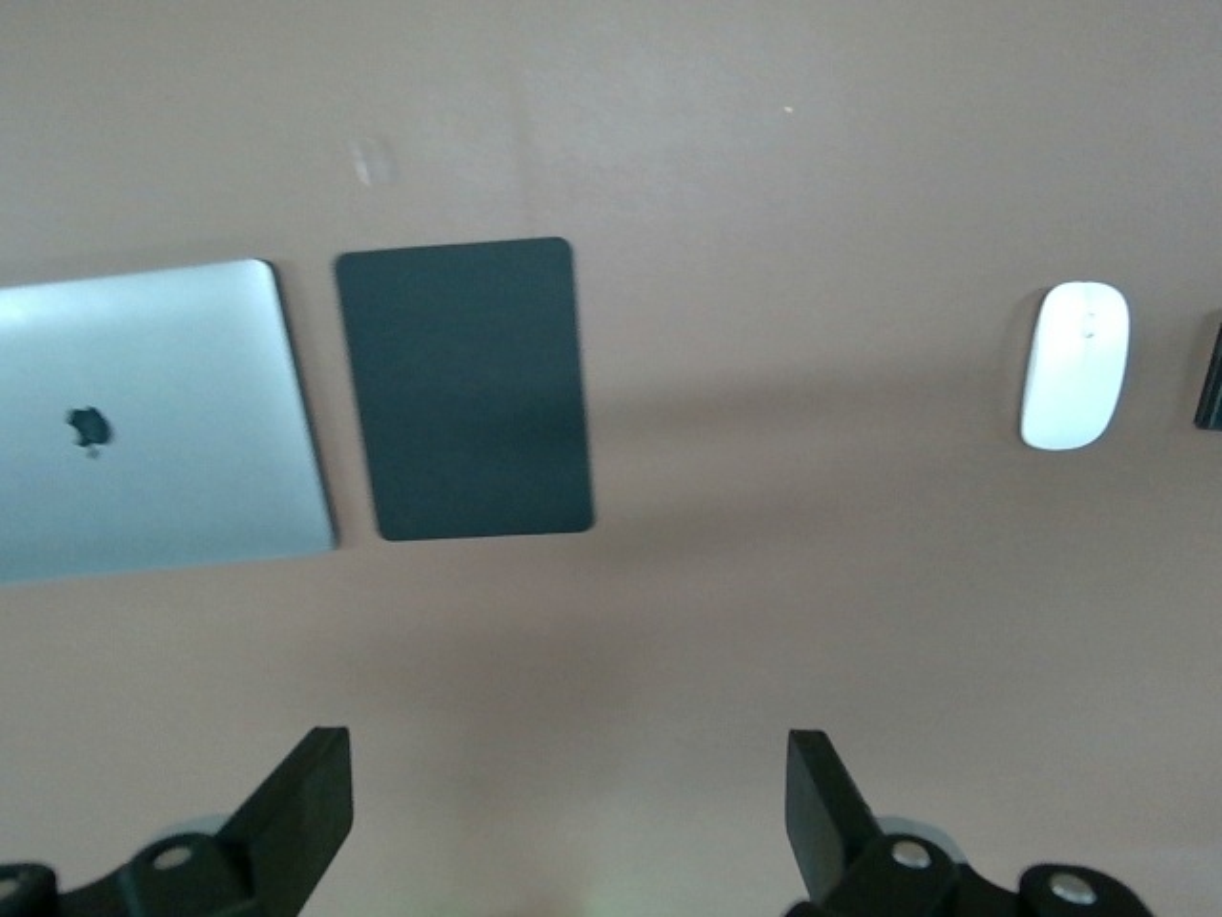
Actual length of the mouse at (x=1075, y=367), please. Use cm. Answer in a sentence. The span of the mouse at (x=1075, y=367) along its longest direction is 11.3 centimeters.
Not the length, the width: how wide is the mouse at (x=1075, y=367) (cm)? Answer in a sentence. The span of the mouse at (x=1075, y=367) from edge to edge is 6.3 centimeters.
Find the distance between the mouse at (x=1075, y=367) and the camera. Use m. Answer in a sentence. In this image, the depth of the mouse at (x=1075, y=367) is roughly 0.483 meters.
